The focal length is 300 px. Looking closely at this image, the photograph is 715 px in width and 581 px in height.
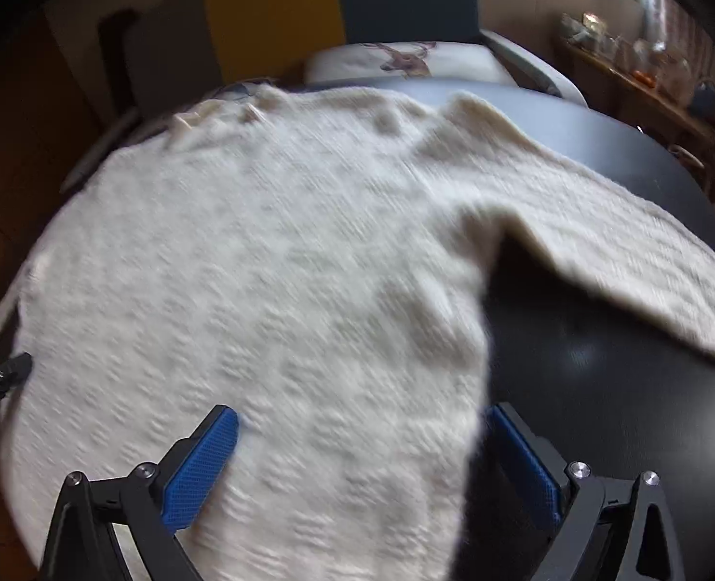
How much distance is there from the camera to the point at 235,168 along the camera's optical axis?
212 millimetres

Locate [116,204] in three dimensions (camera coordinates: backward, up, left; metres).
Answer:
(-0.219, 0.094, 0.244)

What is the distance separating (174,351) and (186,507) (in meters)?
0.087

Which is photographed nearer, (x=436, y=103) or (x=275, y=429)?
(x=275, y=429)

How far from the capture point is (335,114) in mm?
241

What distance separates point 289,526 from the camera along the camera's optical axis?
8.3 centimetres

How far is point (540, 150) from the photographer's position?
0.617ft

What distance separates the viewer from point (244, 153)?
0.224 metres

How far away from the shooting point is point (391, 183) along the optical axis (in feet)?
0.585

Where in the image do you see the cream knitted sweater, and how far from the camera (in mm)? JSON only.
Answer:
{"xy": [274, 280], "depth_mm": 143}

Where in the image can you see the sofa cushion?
(409, 61)

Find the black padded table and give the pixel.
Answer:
[616,382]

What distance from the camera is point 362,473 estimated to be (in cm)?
9.4

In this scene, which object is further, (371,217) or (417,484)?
(371,217)

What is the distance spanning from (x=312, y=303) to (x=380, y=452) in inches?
2.82

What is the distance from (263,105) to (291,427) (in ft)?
1.046

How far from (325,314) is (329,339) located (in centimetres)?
1.2

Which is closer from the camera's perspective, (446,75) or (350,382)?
(350,382)

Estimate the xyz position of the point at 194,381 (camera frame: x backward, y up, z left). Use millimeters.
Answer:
(-118, -41, 76)

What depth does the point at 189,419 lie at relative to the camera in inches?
4.27
